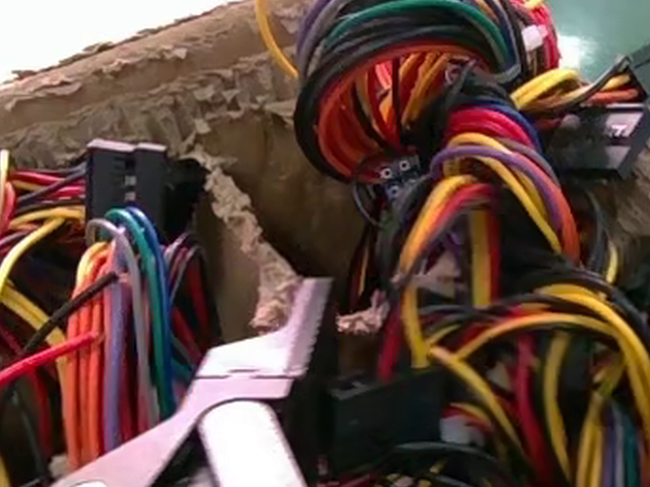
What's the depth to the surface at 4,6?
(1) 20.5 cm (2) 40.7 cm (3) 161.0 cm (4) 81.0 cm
4
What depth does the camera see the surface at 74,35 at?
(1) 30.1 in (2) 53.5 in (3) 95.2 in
1
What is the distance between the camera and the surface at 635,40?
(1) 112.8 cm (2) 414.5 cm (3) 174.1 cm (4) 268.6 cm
3
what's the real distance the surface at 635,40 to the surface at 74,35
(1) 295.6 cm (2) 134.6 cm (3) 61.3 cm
2
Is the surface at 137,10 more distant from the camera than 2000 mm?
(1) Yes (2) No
2
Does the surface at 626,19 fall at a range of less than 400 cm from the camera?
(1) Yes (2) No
1
